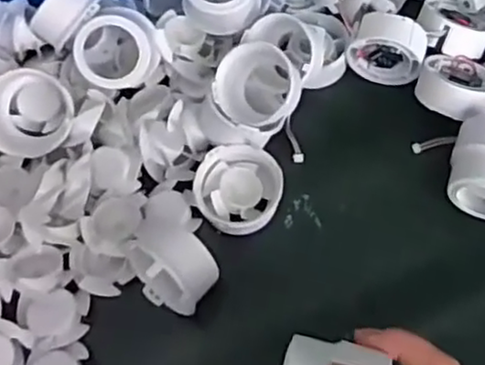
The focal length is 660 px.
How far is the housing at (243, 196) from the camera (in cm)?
42.3
